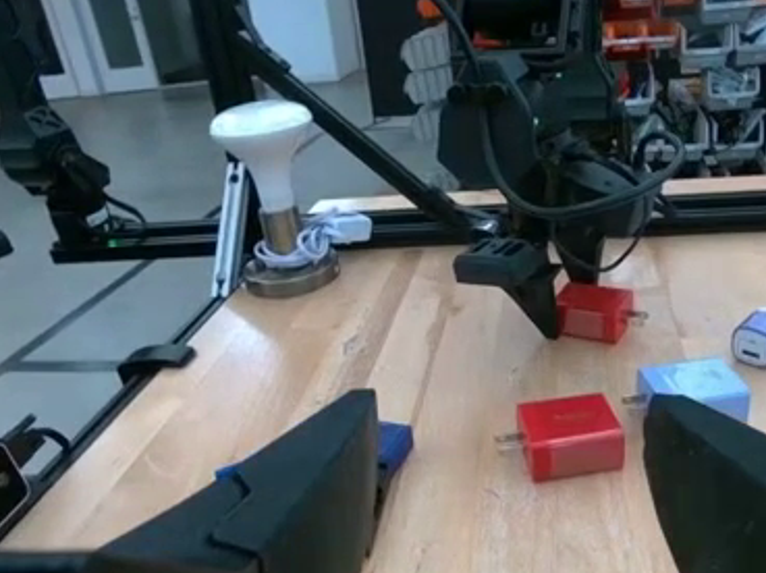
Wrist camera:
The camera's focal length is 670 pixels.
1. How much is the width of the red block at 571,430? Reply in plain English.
Looks like 5.7 centimetres.
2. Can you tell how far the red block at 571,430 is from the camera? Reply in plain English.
It's 38.9 centimetres away.
